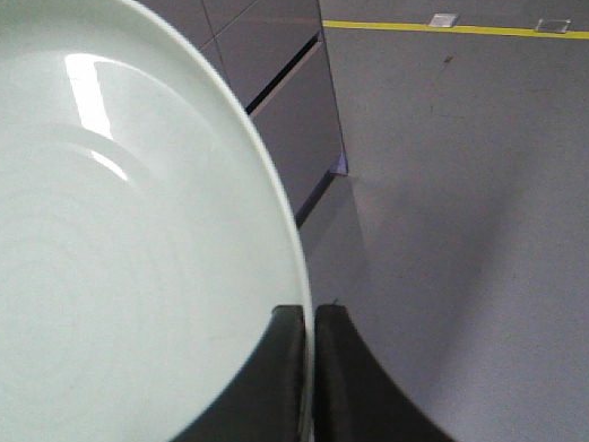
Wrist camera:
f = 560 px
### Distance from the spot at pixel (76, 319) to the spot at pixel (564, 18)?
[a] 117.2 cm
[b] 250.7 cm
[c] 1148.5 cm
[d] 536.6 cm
b

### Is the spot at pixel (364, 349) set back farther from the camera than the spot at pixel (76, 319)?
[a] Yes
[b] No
b

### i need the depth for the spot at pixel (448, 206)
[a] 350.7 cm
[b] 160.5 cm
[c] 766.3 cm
b

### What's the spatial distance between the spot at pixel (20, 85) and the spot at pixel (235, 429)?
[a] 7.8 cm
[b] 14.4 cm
b

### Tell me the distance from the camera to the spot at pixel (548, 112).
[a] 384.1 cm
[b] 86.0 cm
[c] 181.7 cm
c

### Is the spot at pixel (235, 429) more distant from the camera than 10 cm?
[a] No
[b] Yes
a

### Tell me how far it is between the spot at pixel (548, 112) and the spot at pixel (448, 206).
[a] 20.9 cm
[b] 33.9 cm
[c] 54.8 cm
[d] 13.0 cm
c

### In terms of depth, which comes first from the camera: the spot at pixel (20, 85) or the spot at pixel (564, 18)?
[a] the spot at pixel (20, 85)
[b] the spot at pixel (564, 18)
a

